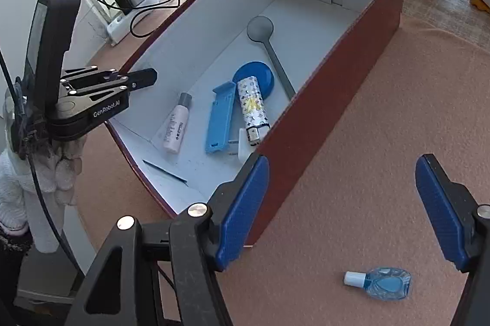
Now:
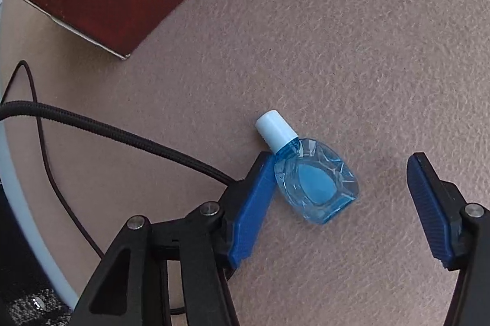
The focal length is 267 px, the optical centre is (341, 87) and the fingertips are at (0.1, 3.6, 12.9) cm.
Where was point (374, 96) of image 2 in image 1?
[413, 230]
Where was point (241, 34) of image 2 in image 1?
[329, 219]
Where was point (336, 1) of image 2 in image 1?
[377, 184]
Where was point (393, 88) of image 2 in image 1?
[422, 221]
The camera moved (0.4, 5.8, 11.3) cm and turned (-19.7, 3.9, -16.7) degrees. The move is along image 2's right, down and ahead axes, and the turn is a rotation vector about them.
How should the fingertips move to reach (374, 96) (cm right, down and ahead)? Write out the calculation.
In image 1: (413, 230)
Lens distortion: too large to triangulate
Depth by eye ≈ 13.6 cm
Right of the camera = (x − centre x) × depth / focal length = (374 − 341) × 13.6 / 267 = 1.7 cm
Down from the camera = (y − centre y) × depth / focal length = (96 − 87) × 13.6 / 267 = 0.5 cm
Offset = (right, down, depth) − fingertips = (1.7, 0.5, 13.6) − (0.1, 3.6, 12.9) = (1.6, -3.1, 0.7) cm
If I closed now, would that point be between the fingertips? no
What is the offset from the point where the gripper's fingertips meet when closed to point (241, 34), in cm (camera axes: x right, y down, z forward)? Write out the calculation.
In image 1: (329, 219)
Lens distortion: too large to triangulate
Depth by eye ≈ 13.4 cm
Right of the camera ≈ -5.4 cm
Down from the camera ≈ -2.9 cm
Offset = (right, down, depth) − fingertips = (-5.4, -2.9, 13.4) − (0.1, 3.6, 12.9) = (-5.5, -6.5, 0.5) cm
If I closed now, would that point be between the fingertips? no
